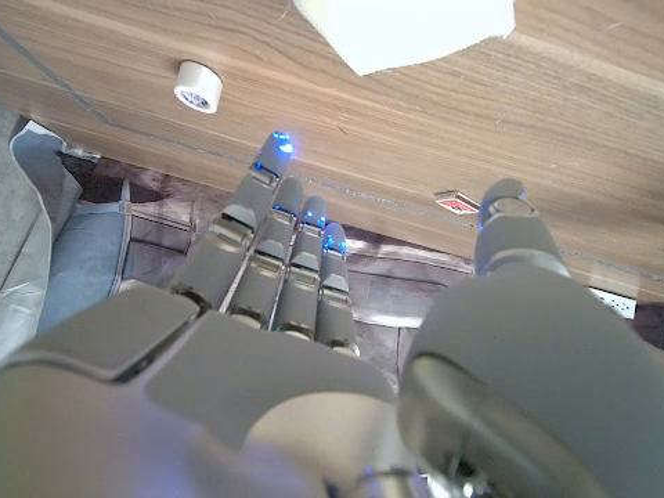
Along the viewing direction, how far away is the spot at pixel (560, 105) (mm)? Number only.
239
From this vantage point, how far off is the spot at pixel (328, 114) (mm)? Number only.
323
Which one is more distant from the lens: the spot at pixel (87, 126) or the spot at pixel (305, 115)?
spot at pixel (87, 126)
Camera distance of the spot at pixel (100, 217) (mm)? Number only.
702
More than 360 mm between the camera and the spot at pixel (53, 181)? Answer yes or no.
Yes.
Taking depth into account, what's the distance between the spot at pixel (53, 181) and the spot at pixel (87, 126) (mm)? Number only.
215
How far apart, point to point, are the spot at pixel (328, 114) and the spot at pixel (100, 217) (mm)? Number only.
657
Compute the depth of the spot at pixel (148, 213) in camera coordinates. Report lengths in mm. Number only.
748
